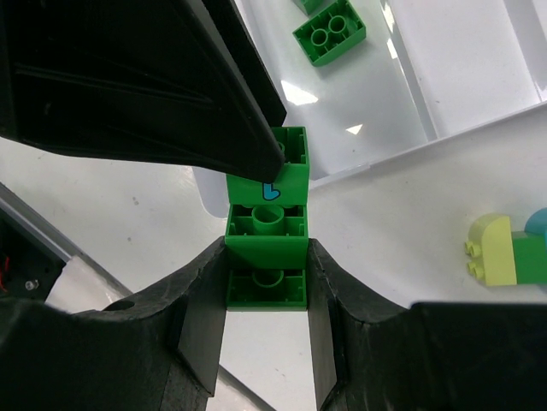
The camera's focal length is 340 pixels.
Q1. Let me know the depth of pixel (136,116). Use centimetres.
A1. approximately 9.7 cm

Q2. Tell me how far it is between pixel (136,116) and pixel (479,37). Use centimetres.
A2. approximately 26.6 cm

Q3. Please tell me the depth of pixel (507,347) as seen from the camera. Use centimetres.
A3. approximately 3.1 cm

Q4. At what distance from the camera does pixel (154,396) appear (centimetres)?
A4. approximately 6.6 cm

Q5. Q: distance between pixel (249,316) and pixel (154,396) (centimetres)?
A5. approximately 25.7 cm

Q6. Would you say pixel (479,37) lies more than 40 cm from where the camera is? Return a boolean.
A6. false

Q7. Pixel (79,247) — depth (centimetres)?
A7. approximately 36.3 cm

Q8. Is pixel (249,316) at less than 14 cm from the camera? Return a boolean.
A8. false

